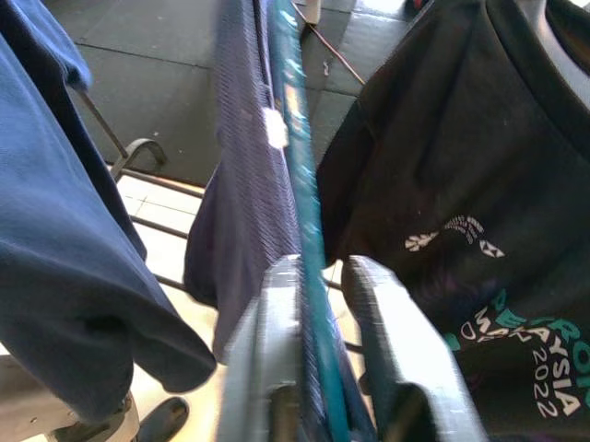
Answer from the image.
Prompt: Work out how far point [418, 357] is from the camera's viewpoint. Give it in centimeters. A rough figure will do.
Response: 7 cm.

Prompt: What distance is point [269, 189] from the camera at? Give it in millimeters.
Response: 110 mm.

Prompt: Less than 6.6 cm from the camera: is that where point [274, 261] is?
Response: No.

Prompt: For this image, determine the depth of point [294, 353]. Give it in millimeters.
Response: 68 mm.

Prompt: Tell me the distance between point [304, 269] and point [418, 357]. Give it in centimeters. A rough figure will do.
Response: 3 cm.

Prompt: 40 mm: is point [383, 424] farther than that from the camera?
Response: Yes.

